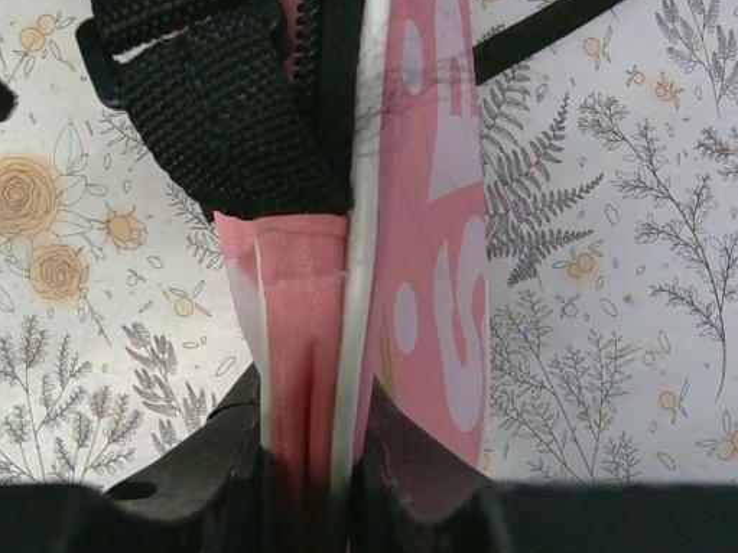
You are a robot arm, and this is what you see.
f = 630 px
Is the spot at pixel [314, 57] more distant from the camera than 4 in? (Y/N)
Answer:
N
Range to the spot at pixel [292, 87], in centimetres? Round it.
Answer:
About 8 cm from the camera.
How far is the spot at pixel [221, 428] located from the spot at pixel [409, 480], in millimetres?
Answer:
roughly 36 mm
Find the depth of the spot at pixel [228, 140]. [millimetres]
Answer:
Approximately 78 mm.
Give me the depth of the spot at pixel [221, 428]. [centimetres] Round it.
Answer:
Estimated at 10 cm.
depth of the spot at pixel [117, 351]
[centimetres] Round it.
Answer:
Maybe 29 cm.
